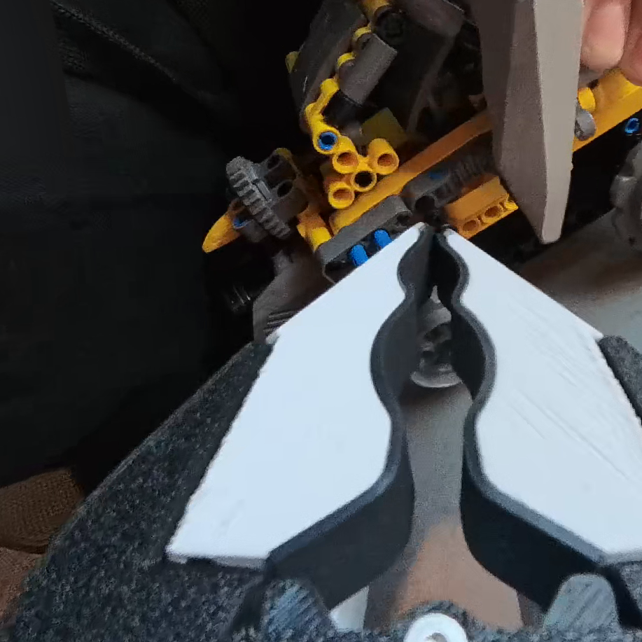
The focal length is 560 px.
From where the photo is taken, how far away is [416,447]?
0.181 metres

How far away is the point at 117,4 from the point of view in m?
0.156

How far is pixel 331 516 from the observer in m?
0.070

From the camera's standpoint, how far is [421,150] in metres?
0.157

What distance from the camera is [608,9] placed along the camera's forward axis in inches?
4.51

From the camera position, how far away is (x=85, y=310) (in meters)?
0.171

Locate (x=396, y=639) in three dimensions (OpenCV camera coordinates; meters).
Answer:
(0.008, 0.029, 0.054)

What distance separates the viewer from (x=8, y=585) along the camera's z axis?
1433 mm

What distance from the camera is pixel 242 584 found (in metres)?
0.065

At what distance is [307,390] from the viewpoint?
0.088 metres

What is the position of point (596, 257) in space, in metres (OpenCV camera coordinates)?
(0.092, -0.021, 0.169)
